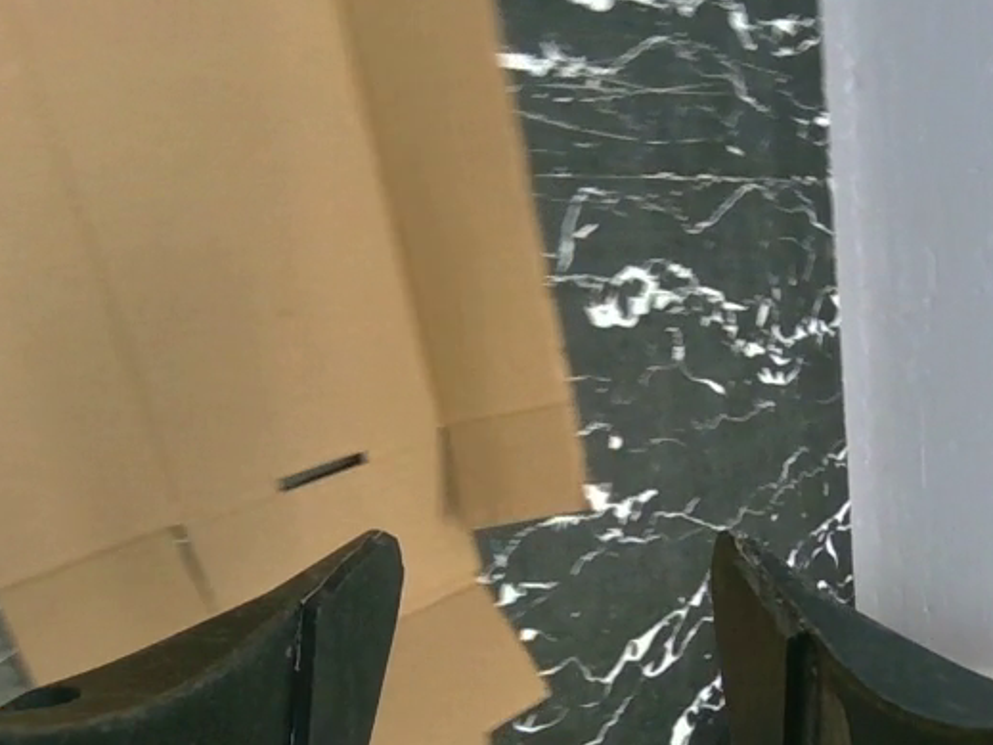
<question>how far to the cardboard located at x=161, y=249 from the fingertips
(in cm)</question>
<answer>16.1cm.</answer>
